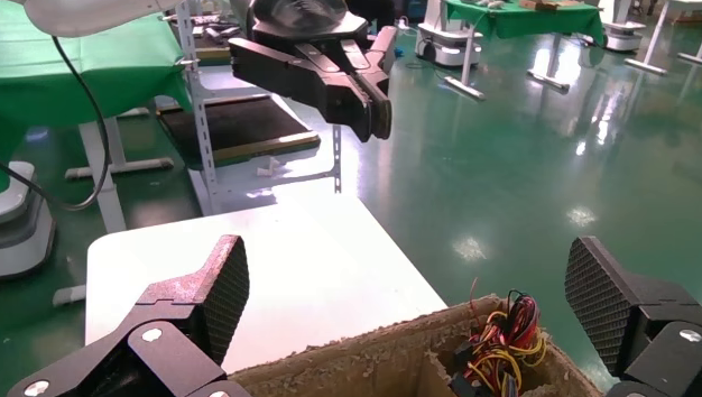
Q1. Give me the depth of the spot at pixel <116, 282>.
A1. Around 94.2 cm

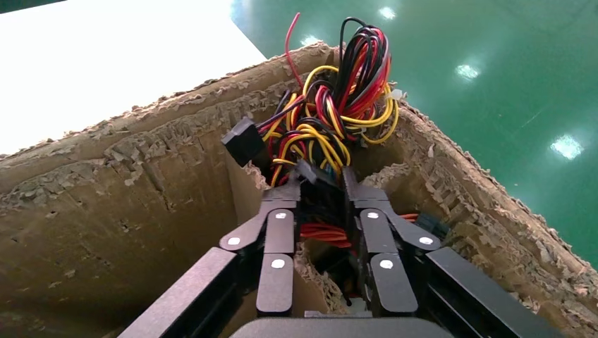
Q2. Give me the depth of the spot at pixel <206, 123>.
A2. Around 20.8 cm

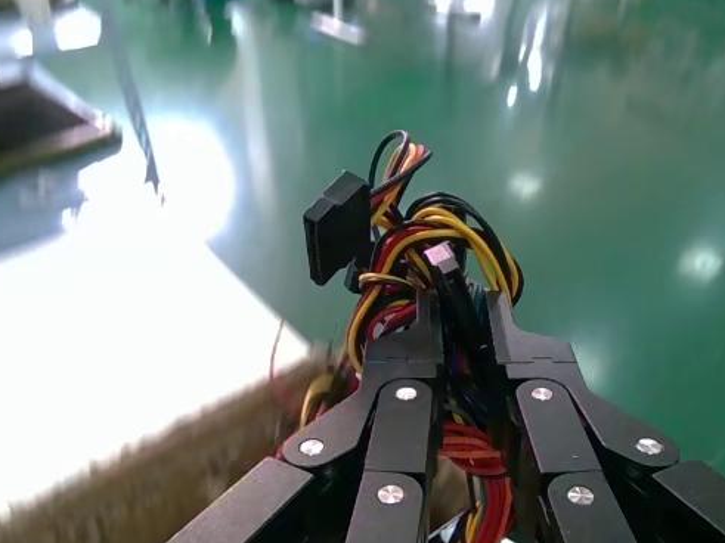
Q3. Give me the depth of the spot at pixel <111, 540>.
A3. Around 33.1 cm

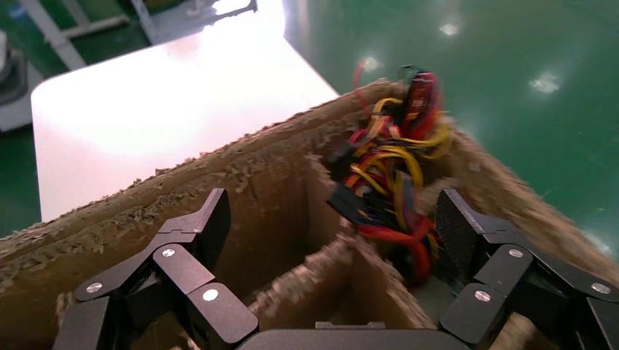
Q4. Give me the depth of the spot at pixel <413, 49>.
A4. Around 172.1 cm

